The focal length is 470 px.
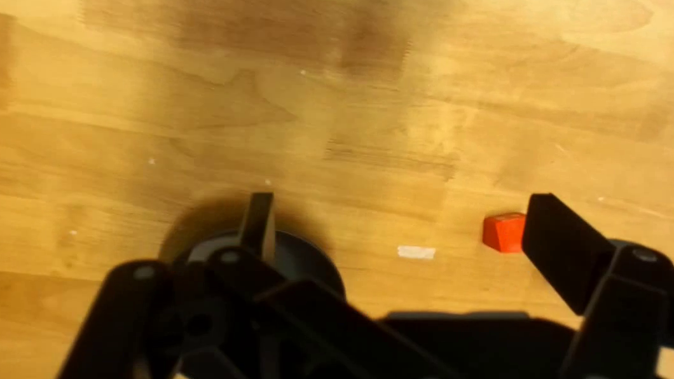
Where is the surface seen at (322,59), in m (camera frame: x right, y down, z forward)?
(-0.013, -0.115, 0.408)

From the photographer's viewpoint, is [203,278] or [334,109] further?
[334,109]

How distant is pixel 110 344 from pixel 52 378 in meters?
0.475

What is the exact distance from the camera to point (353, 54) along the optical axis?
0.411 metres

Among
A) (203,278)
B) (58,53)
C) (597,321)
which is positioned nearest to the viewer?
(597,321)

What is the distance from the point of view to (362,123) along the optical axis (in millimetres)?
433

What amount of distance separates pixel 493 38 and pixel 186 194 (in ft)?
1.035

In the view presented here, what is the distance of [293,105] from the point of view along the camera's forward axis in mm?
416

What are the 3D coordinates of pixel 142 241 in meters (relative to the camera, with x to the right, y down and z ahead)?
(-0.182, 0.048, 0.430)

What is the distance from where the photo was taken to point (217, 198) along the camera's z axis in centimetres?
43.2

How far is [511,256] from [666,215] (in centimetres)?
17.9

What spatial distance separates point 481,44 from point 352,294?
0.273 metres

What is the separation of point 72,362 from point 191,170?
0.354 meters

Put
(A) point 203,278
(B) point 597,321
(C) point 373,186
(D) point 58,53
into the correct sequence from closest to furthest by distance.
(B) point 597,321
(A) point 203,278
(D) point 58,53
(C) point 373,186

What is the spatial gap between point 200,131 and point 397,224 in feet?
0.691

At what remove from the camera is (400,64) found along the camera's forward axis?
1.381ft

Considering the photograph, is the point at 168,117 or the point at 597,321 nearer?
the point at 597,321

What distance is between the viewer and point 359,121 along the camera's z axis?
432mm

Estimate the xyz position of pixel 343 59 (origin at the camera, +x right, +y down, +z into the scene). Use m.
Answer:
(0.005, -0.115, 0.411)

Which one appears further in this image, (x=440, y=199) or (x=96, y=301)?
(x=440, y=199)

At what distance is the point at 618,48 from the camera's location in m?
0.452

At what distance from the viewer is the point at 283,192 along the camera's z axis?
441 mm

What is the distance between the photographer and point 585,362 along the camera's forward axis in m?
0.075
